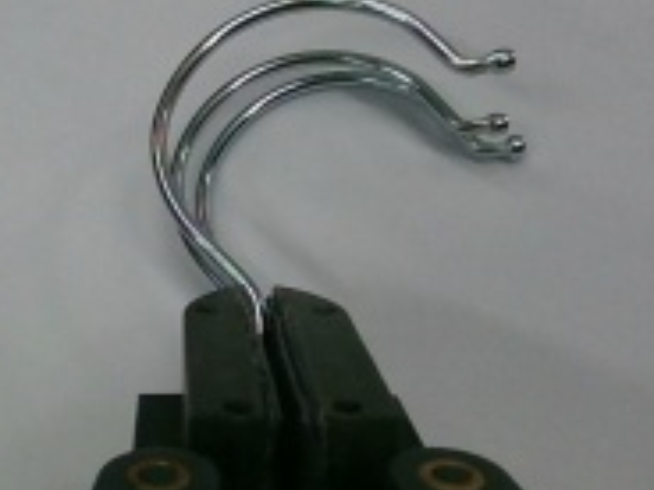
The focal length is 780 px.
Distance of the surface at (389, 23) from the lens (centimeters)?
Approximately 14.4 cm.
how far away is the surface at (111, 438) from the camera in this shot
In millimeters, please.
The surface at (111, 438) sits about 116 mm away.
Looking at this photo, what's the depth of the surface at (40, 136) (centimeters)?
Roughly 13.7 cm from the viewpoint.
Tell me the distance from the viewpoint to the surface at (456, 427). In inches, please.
Somewhere near 4.6 in.
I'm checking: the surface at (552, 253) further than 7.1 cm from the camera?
yes
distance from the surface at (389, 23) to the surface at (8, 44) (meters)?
approx 0.072 m
